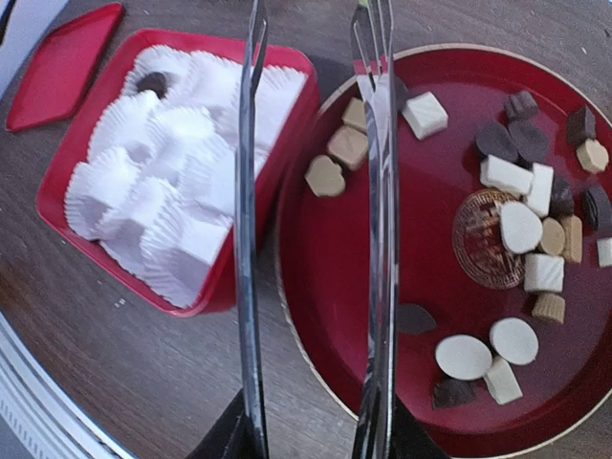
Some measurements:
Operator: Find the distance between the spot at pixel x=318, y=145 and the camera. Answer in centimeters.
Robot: 21.8 cm
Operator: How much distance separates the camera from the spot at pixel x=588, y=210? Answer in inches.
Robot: 7.2 in
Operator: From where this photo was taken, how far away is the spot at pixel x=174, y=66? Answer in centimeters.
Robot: 25.8 cm
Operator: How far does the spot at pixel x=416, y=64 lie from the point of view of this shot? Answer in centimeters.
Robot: 22.2 cm
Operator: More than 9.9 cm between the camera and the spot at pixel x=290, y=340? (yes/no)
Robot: Yes
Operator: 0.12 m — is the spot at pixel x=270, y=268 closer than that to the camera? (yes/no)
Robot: No
